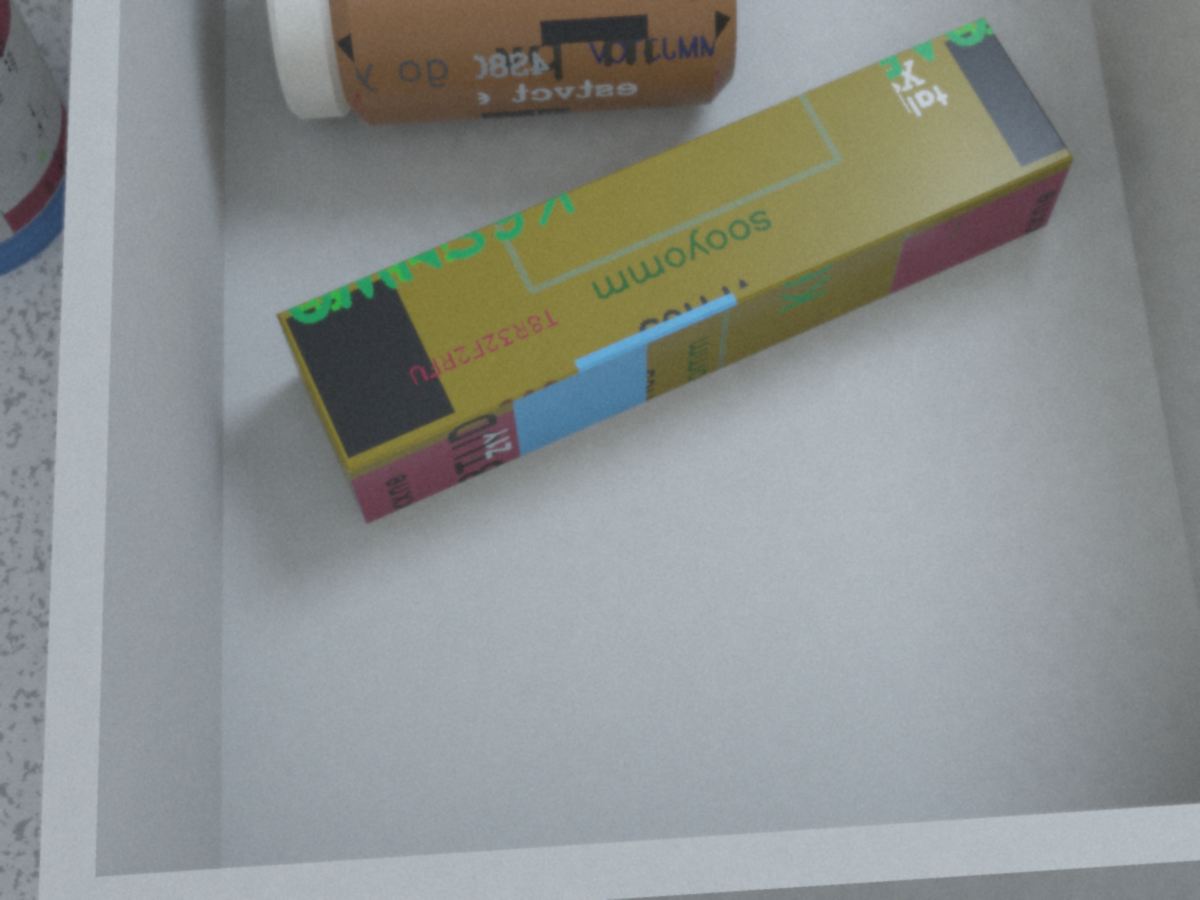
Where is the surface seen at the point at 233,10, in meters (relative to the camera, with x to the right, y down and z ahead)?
(-0.102, -0.123, 0.566)

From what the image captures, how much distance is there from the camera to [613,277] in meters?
0.491

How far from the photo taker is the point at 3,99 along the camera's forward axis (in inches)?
19.21

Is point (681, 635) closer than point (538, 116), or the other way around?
point (681, 635)

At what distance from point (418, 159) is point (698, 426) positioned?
4.25 inches

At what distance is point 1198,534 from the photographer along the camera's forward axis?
0.493 meters

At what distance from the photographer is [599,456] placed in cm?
51.4

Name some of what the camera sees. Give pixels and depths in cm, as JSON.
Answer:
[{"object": "box", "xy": [674, 267], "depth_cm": 49.2}]

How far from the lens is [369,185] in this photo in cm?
54.4

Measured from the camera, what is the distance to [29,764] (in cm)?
49.1

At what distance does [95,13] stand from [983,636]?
0.829 feet

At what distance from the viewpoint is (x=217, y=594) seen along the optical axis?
49.6 centimetres

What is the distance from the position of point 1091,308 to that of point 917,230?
60mm

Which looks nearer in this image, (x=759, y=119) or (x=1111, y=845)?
(x=1111, y=845)

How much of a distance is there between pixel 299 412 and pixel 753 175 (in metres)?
0.131

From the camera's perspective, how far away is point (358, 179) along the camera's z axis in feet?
1.788

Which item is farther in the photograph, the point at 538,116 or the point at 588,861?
the point at 538,116

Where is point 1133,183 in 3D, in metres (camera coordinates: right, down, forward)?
(0.140, -0.070, 0.530)
